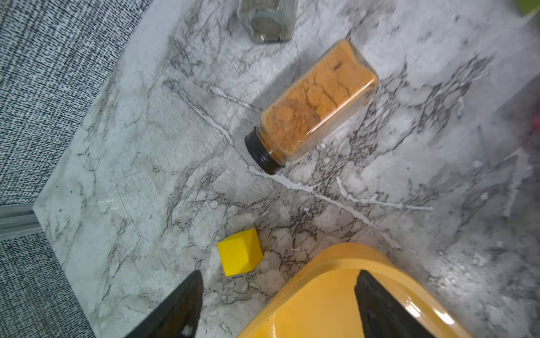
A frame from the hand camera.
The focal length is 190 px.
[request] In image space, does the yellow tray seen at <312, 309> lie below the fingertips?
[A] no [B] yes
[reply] [B] yes
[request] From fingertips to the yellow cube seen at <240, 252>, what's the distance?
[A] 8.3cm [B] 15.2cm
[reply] [A] 8.3cm
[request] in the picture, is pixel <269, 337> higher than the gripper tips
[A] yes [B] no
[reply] [B] no
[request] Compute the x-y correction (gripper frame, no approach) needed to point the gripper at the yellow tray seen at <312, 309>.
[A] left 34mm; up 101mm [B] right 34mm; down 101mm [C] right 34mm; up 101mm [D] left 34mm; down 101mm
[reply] [B] right 34mm; down 101mm
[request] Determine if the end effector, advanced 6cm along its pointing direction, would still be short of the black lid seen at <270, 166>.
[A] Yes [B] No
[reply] [A] Yes
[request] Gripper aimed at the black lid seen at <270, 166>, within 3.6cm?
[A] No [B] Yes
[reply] [B] Yes
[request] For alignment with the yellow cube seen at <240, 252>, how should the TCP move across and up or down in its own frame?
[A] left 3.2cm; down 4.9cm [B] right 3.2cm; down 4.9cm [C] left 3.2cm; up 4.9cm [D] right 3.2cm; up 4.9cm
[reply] [A] left 3.2cm; down 4.9cm
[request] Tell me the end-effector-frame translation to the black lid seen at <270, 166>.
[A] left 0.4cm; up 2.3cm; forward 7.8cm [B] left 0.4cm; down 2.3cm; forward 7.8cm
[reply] [A] left 0.4cm; up 2.3cm; forward 7.8cm
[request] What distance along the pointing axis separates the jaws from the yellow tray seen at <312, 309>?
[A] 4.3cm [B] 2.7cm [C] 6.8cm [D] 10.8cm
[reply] [A] 4.3cm
